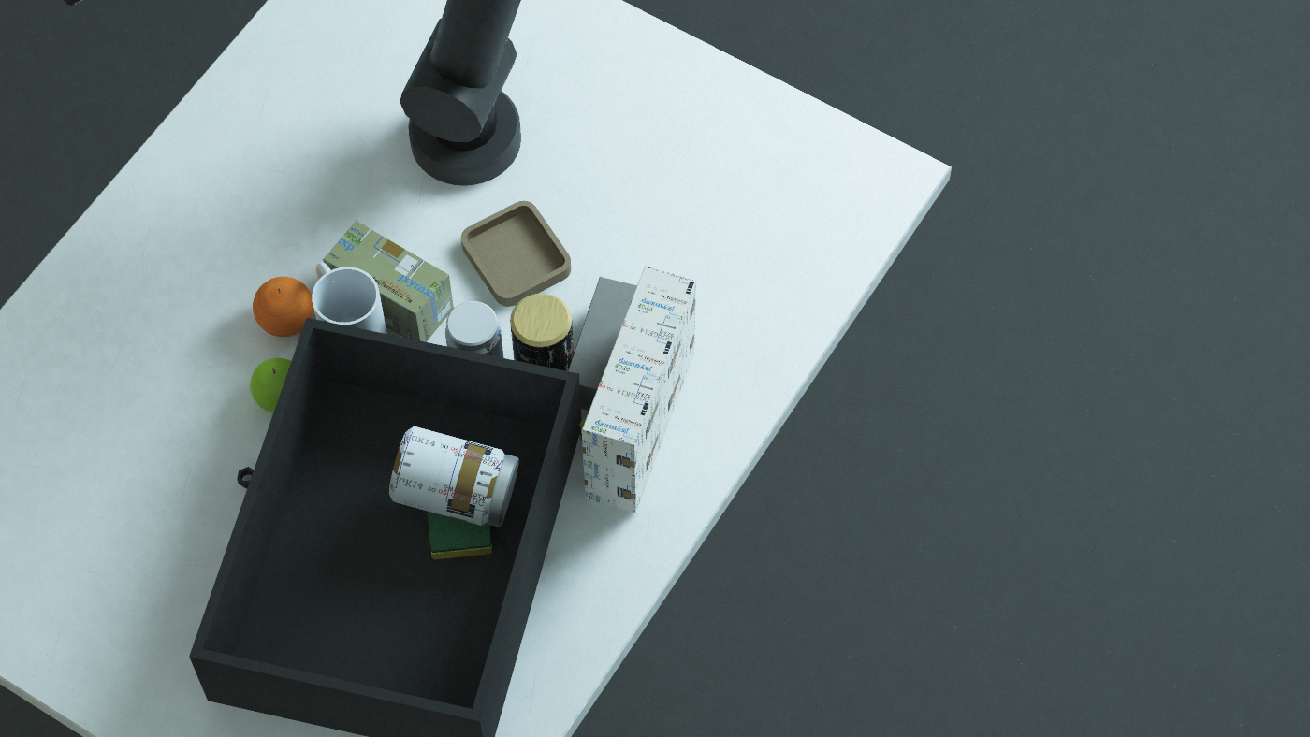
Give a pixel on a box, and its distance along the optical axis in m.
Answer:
(398, 281), 2.817 m

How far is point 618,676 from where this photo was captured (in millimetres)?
3645

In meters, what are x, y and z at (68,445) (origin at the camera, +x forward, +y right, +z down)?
(2.804, -0.640, 0.084)

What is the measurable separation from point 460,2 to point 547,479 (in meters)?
0.51

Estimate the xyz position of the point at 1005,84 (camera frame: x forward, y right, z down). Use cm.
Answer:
(413.6, 56.5, -45.8)

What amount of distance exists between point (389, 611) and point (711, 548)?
1097mm

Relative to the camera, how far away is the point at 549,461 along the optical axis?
2.66m

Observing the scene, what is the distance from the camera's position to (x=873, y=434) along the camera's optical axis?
383.1 cm

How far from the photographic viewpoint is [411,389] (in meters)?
2.81

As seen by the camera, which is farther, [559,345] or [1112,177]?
[1112,177]

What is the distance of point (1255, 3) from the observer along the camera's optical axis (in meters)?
4.21

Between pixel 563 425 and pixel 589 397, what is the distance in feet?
0.39

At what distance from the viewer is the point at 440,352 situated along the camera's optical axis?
2722 mm

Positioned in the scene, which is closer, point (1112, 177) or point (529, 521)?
point (529, 521)

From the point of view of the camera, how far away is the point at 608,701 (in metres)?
3.63

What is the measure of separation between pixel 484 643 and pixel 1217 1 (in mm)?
2084

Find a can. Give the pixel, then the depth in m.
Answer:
(543, 331), 2.732 m

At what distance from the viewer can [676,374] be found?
276.5 centimetres

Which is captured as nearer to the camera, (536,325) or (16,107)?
(536,325)
